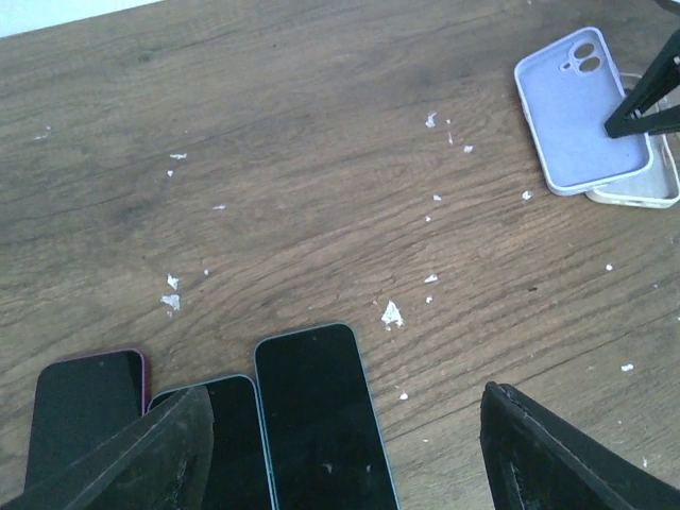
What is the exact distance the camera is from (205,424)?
0.094 metres

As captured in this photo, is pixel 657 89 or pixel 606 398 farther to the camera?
pixel 657 89

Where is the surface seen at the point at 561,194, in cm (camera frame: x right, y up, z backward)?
(18.4, 5.4, -35.1)

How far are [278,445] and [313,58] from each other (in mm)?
368

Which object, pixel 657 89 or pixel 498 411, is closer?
pixel 498 411

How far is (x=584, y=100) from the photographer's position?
13.95 inches

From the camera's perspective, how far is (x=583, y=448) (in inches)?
2.54

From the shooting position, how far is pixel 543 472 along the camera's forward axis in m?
0.069

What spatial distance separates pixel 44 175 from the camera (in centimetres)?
36.4

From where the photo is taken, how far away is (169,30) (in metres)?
0.453

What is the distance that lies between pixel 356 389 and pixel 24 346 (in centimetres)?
24.0

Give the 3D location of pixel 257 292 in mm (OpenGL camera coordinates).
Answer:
(-65, -26, -314)

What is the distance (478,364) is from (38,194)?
385mm

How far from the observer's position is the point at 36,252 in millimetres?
330

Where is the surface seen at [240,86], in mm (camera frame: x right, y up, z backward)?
(-104, 172, -414)

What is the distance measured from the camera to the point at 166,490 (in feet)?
0.257

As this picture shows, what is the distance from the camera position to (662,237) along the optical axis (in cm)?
33.5

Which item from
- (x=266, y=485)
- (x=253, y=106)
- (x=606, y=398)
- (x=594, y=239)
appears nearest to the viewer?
(x=266, y=485)

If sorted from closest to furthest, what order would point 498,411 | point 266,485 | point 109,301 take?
point 498,411 → point 266,485 → point 109,301

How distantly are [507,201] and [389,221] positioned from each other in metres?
0.103

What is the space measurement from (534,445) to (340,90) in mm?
395

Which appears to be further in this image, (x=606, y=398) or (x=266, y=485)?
(x=606, y=398)

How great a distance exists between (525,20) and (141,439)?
1.779 feet
